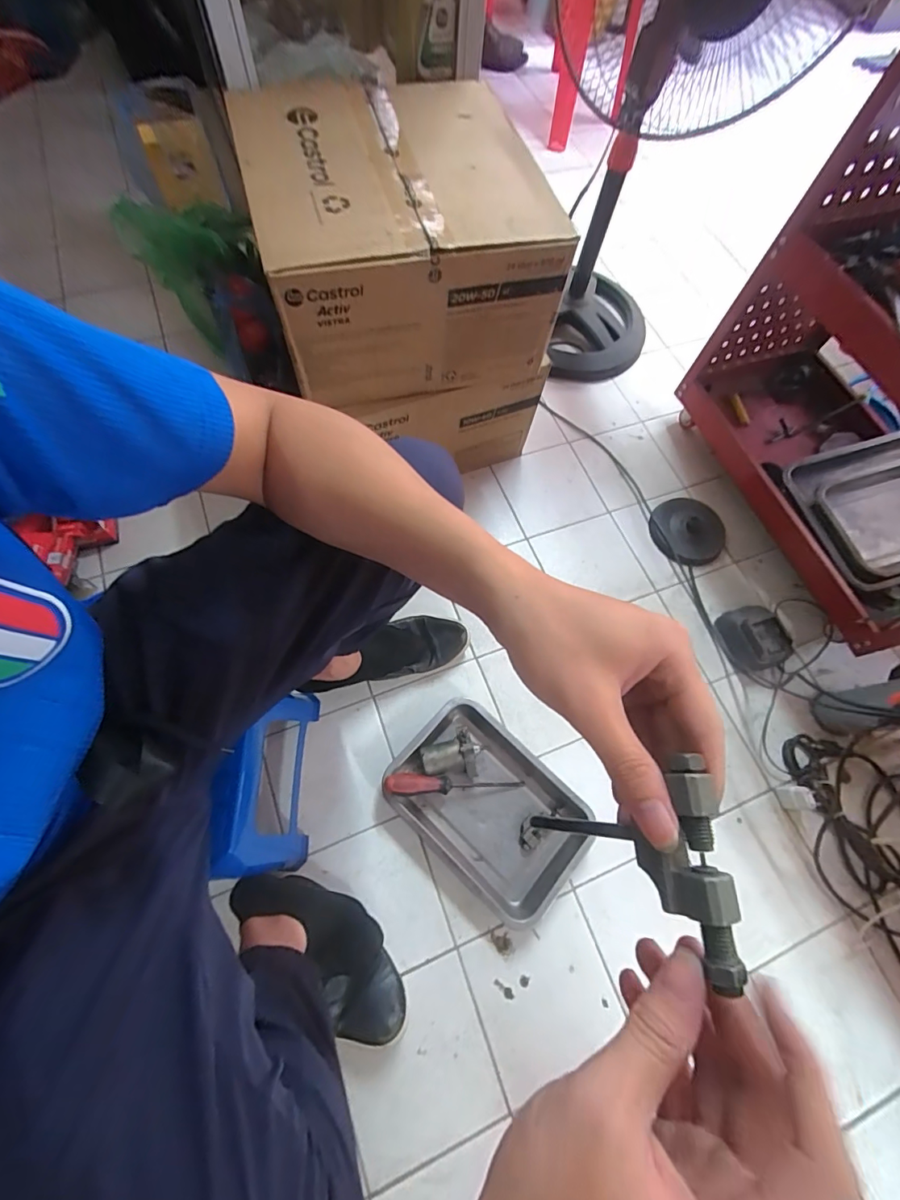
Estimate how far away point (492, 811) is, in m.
0.72
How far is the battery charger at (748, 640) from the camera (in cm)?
88.3
